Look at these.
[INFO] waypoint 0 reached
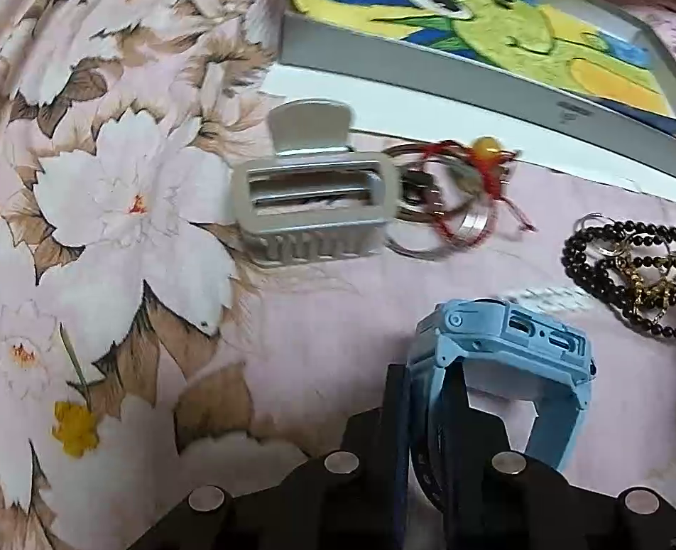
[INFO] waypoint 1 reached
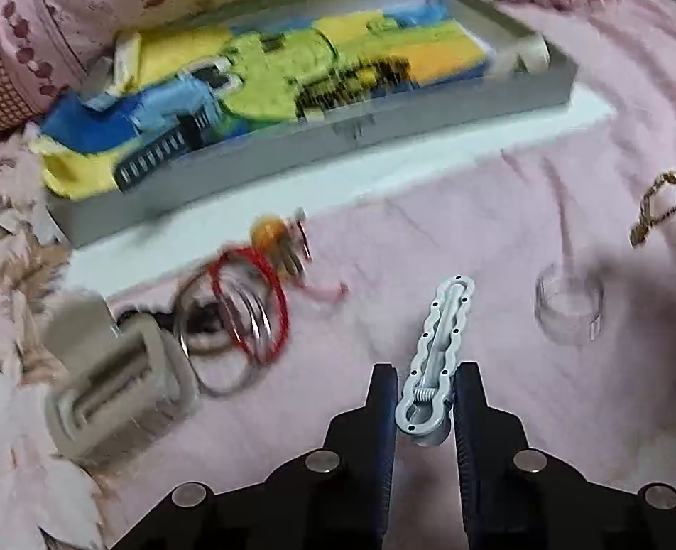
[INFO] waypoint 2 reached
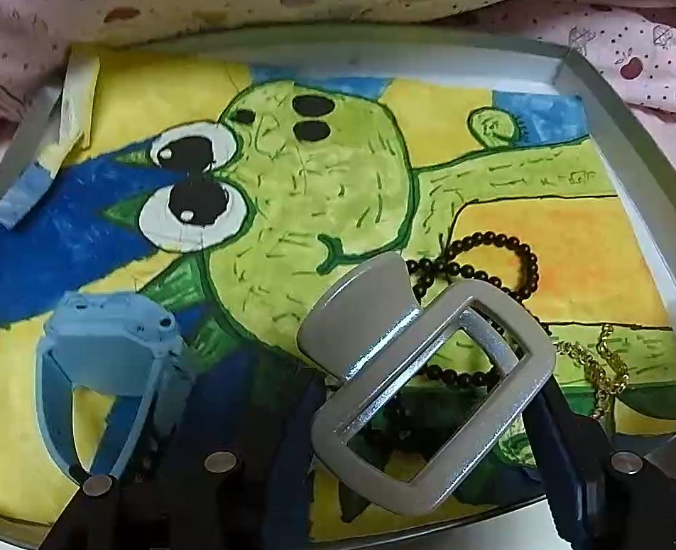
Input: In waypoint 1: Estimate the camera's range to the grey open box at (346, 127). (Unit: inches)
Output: 9.0 in.
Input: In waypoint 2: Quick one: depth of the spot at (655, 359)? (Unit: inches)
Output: Estimated at 6.3 in.
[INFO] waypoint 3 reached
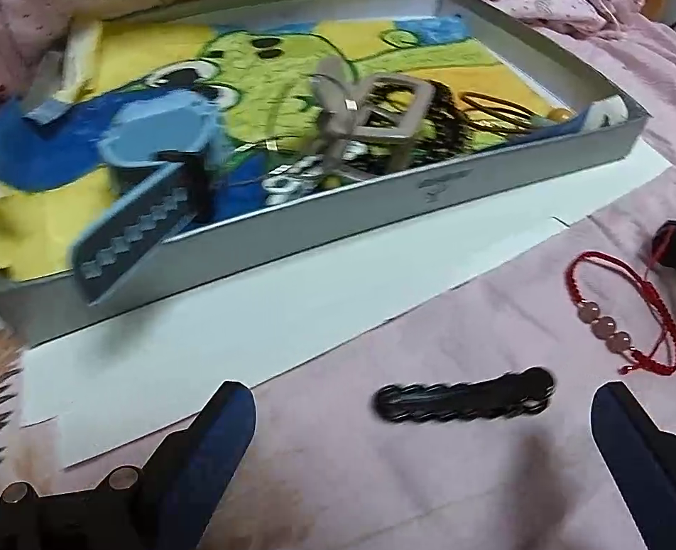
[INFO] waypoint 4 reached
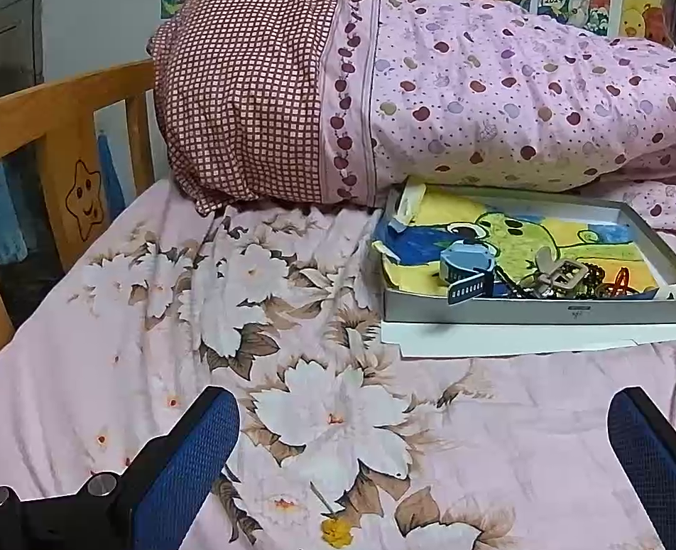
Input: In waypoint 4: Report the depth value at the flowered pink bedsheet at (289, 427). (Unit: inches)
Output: It's roughly 11.5 in from the lens.
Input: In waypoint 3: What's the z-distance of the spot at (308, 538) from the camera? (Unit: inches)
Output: 4.1 in from the camera.
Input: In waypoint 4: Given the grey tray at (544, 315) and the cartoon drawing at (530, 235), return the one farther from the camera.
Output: The cartoon drawing, by depth.
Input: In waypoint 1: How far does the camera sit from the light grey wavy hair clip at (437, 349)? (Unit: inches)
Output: Roughly 5.2 in from the viewpoint.
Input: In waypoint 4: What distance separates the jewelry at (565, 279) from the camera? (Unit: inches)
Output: That's 15.0 in.
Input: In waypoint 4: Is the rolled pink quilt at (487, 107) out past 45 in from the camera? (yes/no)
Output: No.
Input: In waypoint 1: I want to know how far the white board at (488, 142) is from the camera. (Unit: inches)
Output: I'd say 9.6 in.
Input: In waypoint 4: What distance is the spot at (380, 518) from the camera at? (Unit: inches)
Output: 9.0 in.
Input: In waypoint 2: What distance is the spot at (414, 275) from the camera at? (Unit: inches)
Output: Around 7.2 in.
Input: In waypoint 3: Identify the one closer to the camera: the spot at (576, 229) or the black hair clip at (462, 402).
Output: The black hair clip at (462, 402).
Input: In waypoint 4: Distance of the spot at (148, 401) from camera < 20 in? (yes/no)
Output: Yes.
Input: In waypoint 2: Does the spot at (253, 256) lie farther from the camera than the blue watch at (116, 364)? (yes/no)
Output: Yes.
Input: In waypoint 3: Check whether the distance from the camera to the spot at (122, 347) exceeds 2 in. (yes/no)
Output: Yes.
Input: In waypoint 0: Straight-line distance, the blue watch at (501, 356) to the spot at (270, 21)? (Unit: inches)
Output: My estimate is 10.1 in.
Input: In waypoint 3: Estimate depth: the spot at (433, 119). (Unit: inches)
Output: 8.6 in.
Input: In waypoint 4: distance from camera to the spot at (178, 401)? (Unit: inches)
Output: Roughly 11.9 in from the viewpoint.
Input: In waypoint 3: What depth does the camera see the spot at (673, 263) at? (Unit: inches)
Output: Approximately 6.1 in.
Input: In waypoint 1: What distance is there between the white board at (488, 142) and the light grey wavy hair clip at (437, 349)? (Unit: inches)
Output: About 6.5 in.
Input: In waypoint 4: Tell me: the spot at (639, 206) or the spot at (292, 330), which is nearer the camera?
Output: It's the spot at (292, 330).
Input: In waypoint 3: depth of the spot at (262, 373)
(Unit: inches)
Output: Somewhere near 5.4 in.
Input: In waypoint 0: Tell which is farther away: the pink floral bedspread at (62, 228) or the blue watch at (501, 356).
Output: The more distant is the pink floral bedspread.
